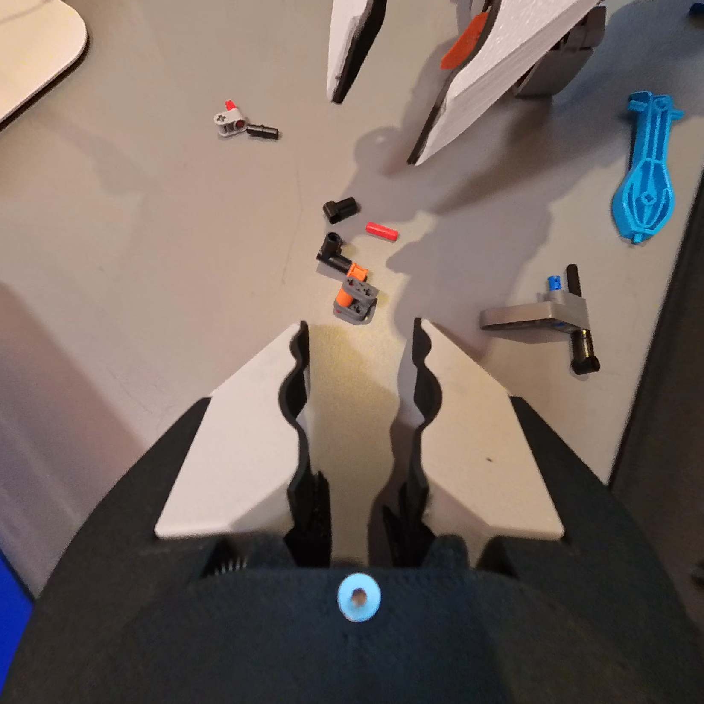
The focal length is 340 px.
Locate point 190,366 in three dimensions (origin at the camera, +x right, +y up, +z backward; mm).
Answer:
(-72, -7, -157)

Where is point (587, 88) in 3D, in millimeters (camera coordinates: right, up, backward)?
(139, 155, -201)

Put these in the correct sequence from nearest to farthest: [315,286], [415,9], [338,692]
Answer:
[338,692] → [315,286] → [415,9]

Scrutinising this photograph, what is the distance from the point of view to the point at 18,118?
0.622 ft

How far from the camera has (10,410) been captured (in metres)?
0.151

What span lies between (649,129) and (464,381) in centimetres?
19.5

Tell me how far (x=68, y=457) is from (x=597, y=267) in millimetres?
259

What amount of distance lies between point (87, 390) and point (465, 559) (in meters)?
0.167

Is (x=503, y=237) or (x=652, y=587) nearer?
(x=652, y=587)

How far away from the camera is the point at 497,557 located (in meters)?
0.059

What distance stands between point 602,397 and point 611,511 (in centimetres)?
11.4

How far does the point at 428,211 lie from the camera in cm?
17.9

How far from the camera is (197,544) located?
2.36 inches

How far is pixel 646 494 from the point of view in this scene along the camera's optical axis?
0.431ft

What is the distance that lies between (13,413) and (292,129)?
19.0 cm

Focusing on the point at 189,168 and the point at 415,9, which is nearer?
the point at 189,168

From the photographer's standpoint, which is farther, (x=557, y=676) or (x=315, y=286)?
(x=315, y=286)

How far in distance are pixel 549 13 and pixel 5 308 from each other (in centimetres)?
23.3

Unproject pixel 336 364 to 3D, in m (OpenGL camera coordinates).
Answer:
(-0.007, -0.006, -0.158)

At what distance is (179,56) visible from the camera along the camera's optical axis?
0.202 m

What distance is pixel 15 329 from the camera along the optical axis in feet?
0.526

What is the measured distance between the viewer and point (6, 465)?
5.72 inches

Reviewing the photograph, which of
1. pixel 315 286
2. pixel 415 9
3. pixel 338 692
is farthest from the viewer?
pixel 415 9
